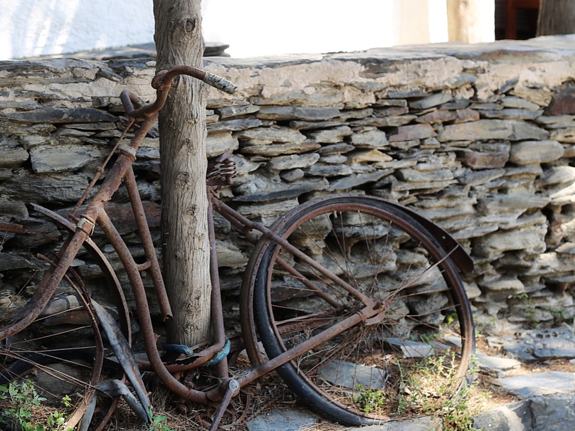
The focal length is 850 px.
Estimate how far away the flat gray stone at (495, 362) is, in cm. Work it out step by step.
Opposite edges: (474, 356), (520, 366)
Physical size ≈ 22.1 cm
Size in the image = √((520 − 474)² + (366 − 356)²) = 47 px
Distance = focal length × physical size / size in the image = 850 × 22.1 / 47 = 399.7 cm
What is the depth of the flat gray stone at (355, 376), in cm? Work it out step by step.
Opposite edges: (319, 369), (385, 383)
Physical size ≈ 29.0 cm
Size in the image = √((385 − 319)² + (383 − 369)²) = 67 px
Distance = focal length × physical size / size in the image = 850 × 29.0 / 67 = 367.9 cm
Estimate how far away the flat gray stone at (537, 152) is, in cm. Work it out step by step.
Opposite edges: (510, 154), (564, 151)
Physical size ≈ 27.3 cm
Size in the image = √((564 − 510)² + (154 − 151)²) = 54 px
Distance = focal length × physical size / size in the image = 850 × 27.3 / 54 = 429.7 cm
